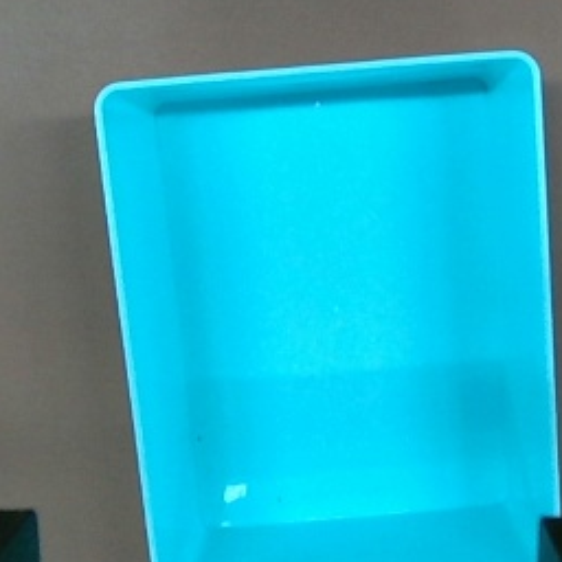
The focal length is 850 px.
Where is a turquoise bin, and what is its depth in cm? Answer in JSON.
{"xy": [330, 227], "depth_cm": 56.5}
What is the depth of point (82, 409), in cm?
58.0
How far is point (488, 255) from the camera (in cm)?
56.5
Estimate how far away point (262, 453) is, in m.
0.585
